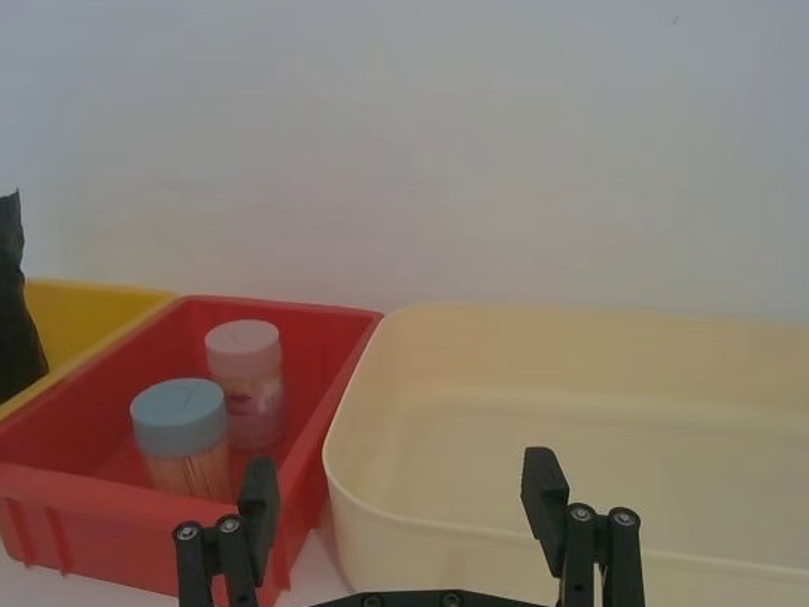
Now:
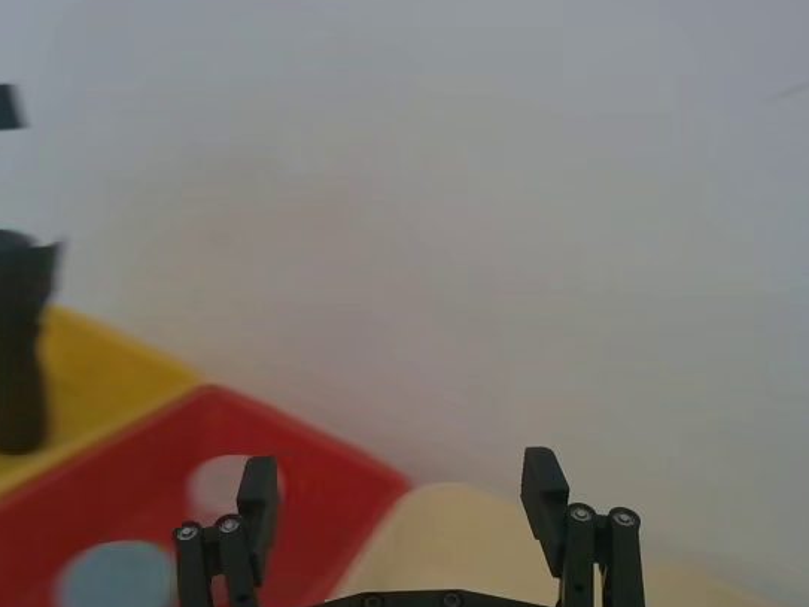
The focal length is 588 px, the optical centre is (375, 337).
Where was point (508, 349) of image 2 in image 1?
[503, 168]
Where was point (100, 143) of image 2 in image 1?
[103, 105]
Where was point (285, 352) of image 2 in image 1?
[315, 239]
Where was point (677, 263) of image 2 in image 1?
[619, 45]
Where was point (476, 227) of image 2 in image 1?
[451, 70]
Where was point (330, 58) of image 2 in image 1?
out of view
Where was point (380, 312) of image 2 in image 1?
[389, 173]
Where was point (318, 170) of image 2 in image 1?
[305, 65]
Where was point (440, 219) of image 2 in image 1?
[419, 73]
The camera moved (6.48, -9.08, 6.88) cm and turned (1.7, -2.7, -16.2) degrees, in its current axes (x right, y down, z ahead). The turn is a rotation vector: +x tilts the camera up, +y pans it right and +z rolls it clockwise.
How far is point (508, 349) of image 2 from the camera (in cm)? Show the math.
Same point in image 1: (503, 168)
Lens distortion: small
With the camera's turn undone = (503, 168) rotated by (-1.7, 2.7, 16.2) degrees = (571, 231)
Shift in y = 231 - 349 = -118 px
Pixels from centre = 231 - 337 = -106 px
Depth = (focal length * move down - pixels from centre * move ahead) / shift = (588 * (-9.08) - (-106) * 6.88) / (-118) = (-5339.04 - (-729.28)) / (-118) = -4609.76 / (-118) = 39.1 cm
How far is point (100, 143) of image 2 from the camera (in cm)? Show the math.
Same point in image 1: (103, 105)
Lens distortion: small
With the camera's turn undone = (103, 105) rotated by (-1.7, 2.7, 16.2) degrees = (209, 68)
Shift in x = 209 - 100 = 109 px
Pixels from centre = 209 - 375 = -166 px
Depth = (focal length * move right - pixels from centre * move ahead) / shift = (588 * 6.48 - (-166) * 6.88) / 109 = (3810.24 - (-1142.08)) / 109 = 4952.32 / 109 = 45.4 cm
